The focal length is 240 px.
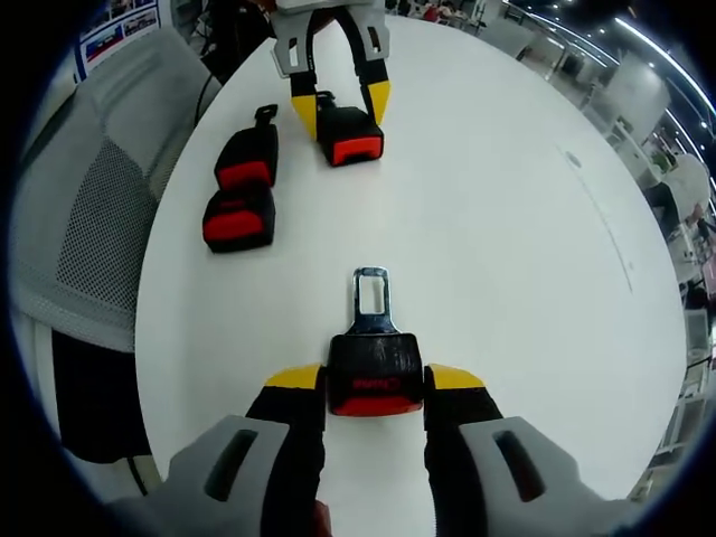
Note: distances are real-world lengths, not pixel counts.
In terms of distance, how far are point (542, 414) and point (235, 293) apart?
0.260 m

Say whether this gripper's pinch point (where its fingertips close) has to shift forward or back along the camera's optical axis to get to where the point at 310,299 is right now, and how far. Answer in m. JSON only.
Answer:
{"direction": "forward", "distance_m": 0.028}

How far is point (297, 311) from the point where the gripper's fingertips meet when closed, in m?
0.064

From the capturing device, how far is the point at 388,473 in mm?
109

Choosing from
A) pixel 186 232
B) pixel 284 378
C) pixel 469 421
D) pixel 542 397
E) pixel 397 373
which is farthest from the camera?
pixel 186 232

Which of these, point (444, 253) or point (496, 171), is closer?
point (444, 253)

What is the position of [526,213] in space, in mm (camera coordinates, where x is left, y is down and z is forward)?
(-179, -62, 214)

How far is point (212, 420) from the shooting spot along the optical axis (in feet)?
0.362

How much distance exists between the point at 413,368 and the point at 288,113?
308 millimetres

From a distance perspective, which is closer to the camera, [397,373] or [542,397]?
[397,373]

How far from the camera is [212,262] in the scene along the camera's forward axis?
0.157 metres

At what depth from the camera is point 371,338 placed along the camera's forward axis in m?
0.126

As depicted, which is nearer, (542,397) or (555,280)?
(542,397)

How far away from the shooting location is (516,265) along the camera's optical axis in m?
0.182

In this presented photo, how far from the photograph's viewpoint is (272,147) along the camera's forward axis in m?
0.174

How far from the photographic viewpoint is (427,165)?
22.2 cm

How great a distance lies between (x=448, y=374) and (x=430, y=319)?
0.061 metres

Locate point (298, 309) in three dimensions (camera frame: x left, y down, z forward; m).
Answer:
(0.043, 0.026, 0.150)

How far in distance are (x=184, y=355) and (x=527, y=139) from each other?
0.522m

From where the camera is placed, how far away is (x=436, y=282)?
168 millimetres

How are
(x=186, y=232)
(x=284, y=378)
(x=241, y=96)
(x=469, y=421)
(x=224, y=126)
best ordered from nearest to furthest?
(x=469, y=421) < (x=284, y=378) < (x=186, y=232) < (x=224, y=126) < (x=241, y=96)

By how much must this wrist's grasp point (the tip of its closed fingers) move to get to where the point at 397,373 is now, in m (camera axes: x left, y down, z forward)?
(-0.013, -0.009, -0.013)

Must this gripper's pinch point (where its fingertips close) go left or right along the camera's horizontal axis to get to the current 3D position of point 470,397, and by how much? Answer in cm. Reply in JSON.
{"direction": "right", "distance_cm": 3.7}

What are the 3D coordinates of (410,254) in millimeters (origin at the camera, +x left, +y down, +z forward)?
(-34, -11, 175)

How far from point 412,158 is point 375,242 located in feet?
0.372

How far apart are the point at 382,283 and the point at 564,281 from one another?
19.8 cm

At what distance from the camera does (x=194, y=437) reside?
101 mm
